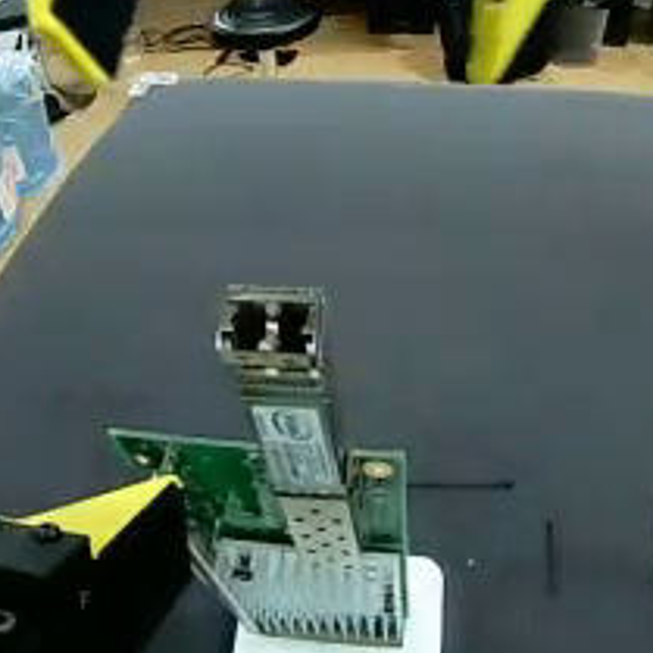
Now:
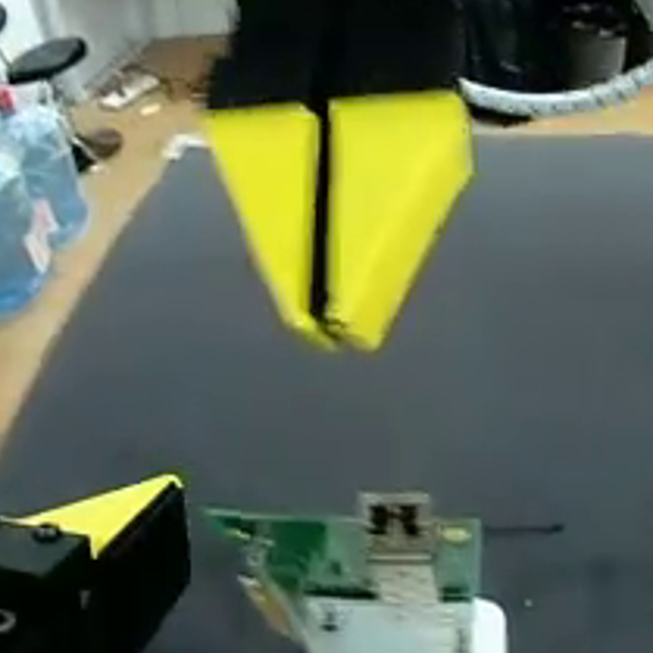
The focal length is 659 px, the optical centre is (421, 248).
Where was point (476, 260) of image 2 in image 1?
[439, 210]
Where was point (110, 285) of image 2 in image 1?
[62, 224]
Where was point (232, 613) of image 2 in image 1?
hidden
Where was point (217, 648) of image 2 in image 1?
hidden
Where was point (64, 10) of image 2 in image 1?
out of view
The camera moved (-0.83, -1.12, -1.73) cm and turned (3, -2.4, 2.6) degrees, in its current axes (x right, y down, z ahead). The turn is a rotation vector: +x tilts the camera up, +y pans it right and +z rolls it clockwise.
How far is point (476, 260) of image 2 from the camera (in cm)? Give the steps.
Match in image 1: (439, 210)
Lens distortion: small
Corrected for the turn = (439, 210) rotated by (-3, 2.4, -2.6) degrees = (466, 243)
Shift in y = 243 − 260 = -17 px
Pixels from centre = 243 − 248 = -5 px
Depth = (focal length × move down − pixels from centre × move ahead) / shift = (659 × (-1.12) − (-5) × (-1.73)) / (-17) = (-738.08 − 8.65) / (-17) = -746.73 / (-17) = 43.9 cm
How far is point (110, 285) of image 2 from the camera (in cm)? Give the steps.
Match in image 1: (62, 224)
Lens distortion: too large to triangulate
Depth ≈ 44.5 cm
